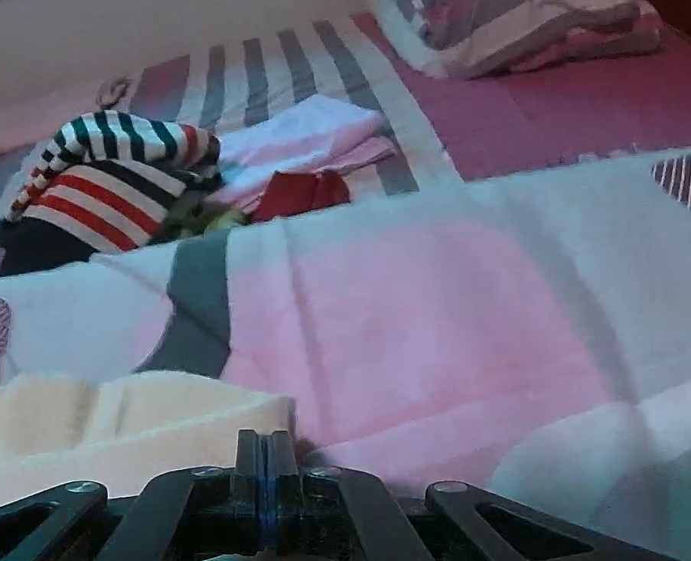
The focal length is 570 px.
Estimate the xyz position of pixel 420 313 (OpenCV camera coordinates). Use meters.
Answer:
(0.026, 0.011, 0.195)

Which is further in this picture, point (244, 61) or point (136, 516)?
point (244, 61)

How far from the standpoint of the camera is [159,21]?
4.824 feet

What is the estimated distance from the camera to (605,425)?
14.9 centimetres

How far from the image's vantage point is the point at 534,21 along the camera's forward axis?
93.8 cm

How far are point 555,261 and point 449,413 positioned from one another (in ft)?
0.268

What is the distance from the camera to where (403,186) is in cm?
76.2

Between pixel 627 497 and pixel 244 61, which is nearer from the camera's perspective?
pixel 627 497

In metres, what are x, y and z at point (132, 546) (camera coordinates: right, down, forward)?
(-0.027, 0.035, 0.065)

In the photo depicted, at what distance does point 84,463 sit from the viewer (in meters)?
0.159

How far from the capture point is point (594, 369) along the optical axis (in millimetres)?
166

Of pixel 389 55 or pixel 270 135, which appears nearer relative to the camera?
pixel 270 135

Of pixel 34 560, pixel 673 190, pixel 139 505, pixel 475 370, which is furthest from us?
pixel 673 190

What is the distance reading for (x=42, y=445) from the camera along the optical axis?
0.166m

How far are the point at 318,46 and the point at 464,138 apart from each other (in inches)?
25.86

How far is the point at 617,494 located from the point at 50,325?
22.4cm

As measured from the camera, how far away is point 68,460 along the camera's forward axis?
0.160 m

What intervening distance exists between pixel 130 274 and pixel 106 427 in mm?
93

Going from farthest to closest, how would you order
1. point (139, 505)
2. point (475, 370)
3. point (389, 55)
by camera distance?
point (389, 55) > point (475, 370) > point (139, 505)

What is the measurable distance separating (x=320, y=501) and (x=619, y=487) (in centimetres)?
8.9

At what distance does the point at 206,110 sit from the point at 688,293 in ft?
3.582

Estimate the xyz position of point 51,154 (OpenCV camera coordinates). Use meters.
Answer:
(-0.409, -0.184, 0.716)

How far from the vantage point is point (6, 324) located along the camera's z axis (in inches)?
9.02
